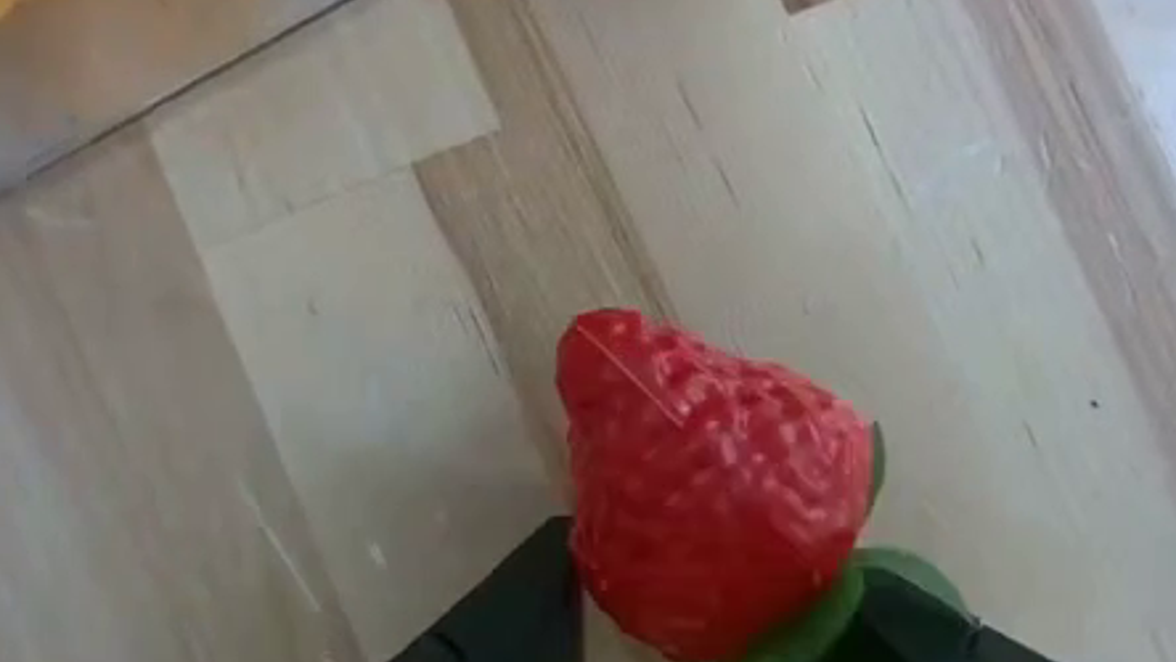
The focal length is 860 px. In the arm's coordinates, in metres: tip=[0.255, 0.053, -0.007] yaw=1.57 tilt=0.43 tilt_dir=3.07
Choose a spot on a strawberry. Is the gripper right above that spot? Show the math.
Strawberry: at (713, 488)
Where the gripper would land: (700, 557)
Error right in the image ≈ -0.002 m
Error up in the image ≈ 0.009 m
Image right, in the arm's axes = (cos(yaw), sin(yaw)) = (cos(1.57), sin(1.57)) = (0.001, 1.000)
Image up, in the arm's axes = (-sin(yaw), cos(yaw)) = (-1.000, 0.001)
Move = error right × image right + error up × image up = -0.002 × (0.001, 1.000) + 0.009 × (-1.000, 0.001) = (-0.009, -0.002) m
Goal = tip + move = (0.255, 0.053) + (-0.009, -0.002) = (0.246, 0.051) m
Distance to move = √((-0.009)² + (-0.002)²) = 0.009 m
Lined up (within 0.02 m)? 0.009 < 0.02, so yes
